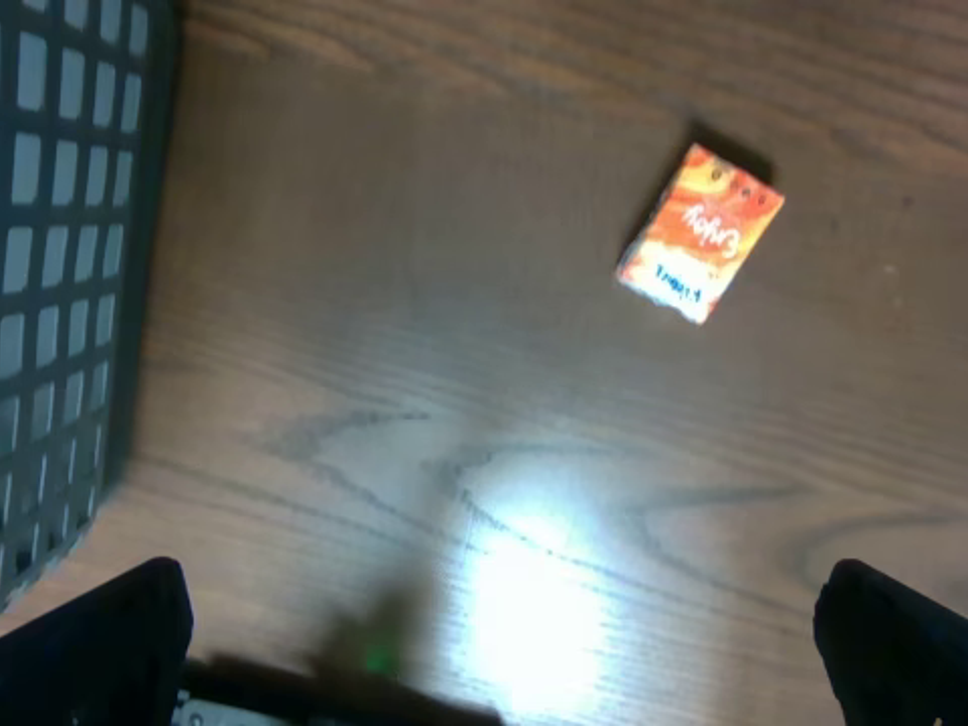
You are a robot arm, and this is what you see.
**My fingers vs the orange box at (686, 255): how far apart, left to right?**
9.1 centimetres right

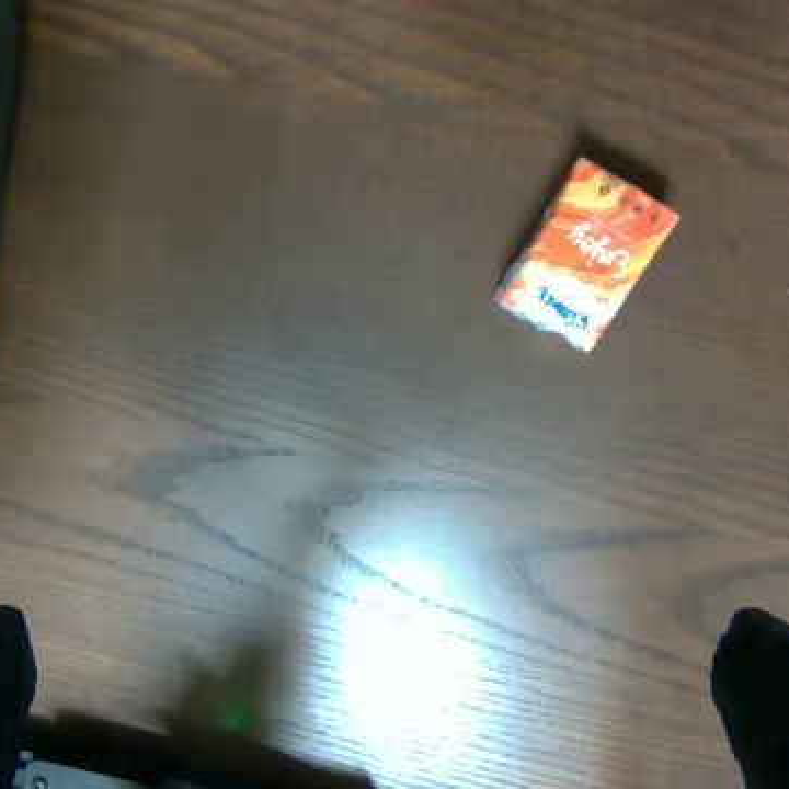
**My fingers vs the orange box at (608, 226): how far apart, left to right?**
10.5 centimetres right

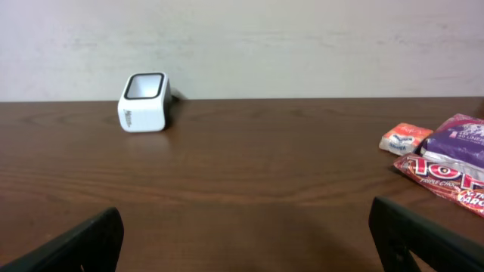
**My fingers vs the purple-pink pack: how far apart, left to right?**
28.6 centimetres right

